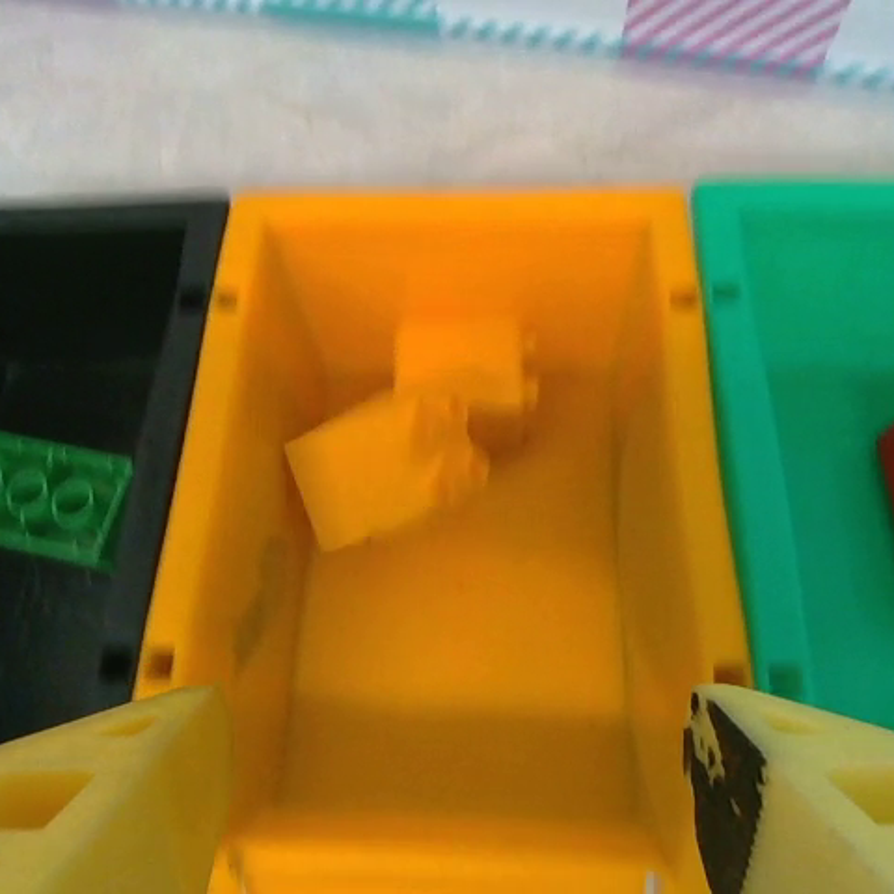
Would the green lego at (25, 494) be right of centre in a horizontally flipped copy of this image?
yes
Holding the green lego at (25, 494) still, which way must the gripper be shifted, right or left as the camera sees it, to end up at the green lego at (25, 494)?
left
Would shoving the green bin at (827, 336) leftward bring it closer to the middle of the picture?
yes
